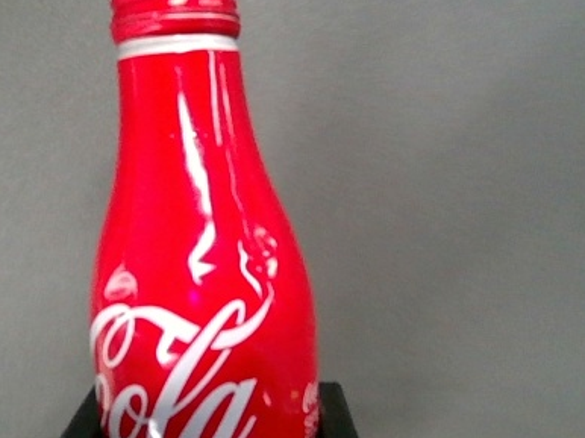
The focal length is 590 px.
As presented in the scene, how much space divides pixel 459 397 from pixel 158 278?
0.616ft

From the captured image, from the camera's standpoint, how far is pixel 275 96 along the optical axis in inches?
9.03

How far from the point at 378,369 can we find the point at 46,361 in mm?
134

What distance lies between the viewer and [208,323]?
0.337 ft

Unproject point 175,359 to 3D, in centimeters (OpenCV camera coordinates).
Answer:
(-2.1, 2.5, 10.3)

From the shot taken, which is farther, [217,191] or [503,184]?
[503,184]

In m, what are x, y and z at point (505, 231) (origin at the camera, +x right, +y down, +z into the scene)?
(0.088, 0.005, 0.249)

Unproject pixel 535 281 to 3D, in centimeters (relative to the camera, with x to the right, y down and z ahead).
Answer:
(10.2, 2.6, 25.3)

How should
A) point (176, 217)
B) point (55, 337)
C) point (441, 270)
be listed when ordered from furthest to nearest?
point (441, 270) → point (55, 337) → point (176, 217)

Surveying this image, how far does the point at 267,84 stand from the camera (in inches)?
9.00

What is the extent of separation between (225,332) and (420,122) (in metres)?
0.162

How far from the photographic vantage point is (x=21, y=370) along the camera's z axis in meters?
0.223

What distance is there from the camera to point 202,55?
10.8 cm

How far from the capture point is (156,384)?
0.104 meters

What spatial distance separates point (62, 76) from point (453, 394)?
8.06 inches

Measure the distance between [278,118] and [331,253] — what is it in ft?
0.191

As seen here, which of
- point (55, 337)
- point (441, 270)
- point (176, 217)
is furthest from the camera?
point (441, 270)

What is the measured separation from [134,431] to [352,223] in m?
0.146

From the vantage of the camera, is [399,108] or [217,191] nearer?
[217,191]

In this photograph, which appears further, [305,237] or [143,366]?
[305,237]

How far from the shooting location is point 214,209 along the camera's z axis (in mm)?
105

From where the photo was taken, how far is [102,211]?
0.223m

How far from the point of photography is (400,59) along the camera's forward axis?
0.775 ft
